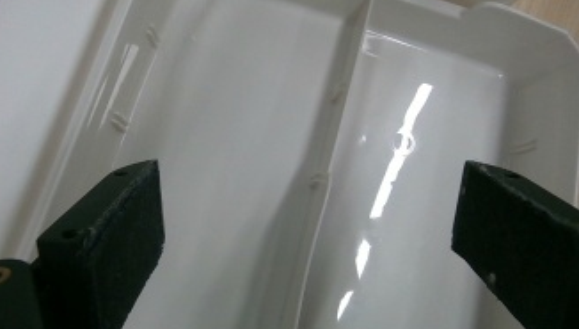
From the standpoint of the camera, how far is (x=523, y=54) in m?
0.165

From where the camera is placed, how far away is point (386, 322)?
154 millimetres

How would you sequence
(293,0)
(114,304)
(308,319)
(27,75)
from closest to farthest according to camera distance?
(114,304) < (27,75) < (308,319) < (293,0)

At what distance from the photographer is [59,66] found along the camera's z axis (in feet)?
0.418

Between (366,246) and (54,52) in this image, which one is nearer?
(54,52)

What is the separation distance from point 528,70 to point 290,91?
104 millimetres

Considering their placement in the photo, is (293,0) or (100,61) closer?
(100,61)

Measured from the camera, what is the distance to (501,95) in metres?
0.178

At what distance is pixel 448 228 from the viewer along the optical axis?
0.164m

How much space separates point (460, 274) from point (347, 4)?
123mm

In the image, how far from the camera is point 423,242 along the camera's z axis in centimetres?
16.2

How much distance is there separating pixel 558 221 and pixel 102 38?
5.68 inches

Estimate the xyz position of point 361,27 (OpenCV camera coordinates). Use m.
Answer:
(0.030, -0.058, 0.164)

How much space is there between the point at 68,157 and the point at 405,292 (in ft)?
0.443

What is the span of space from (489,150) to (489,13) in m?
0.058

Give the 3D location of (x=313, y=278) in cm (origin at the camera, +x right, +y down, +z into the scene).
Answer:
(0.9, 4.5, 15.3)

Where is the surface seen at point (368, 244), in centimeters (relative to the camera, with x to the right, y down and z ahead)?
(3.2, 3.2, 15.8)

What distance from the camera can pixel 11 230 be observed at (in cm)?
11.6

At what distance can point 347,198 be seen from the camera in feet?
0.527

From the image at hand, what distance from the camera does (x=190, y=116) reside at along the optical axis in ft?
0.518

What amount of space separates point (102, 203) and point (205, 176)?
8.1 cm

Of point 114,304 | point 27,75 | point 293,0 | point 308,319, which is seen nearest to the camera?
point 114,304

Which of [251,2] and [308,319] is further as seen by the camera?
[251,2]
